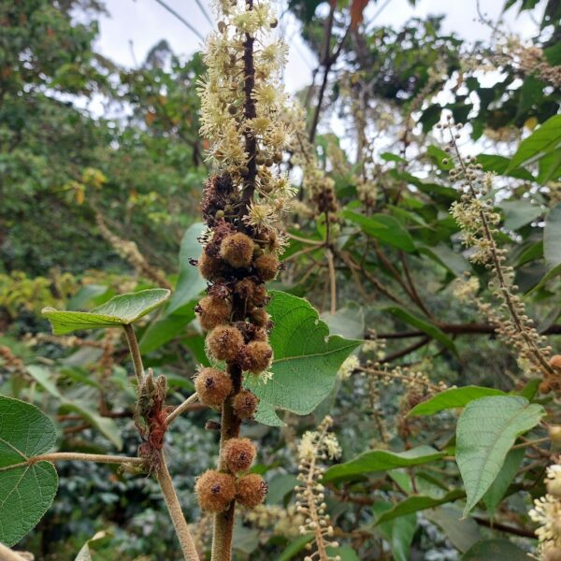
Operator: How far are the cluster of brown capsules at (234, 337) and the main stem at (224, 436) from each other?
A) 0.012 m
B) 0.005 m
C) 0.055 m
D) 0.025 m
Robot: D
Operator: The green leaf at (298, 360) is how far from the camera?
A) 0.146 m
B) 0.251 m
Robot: B
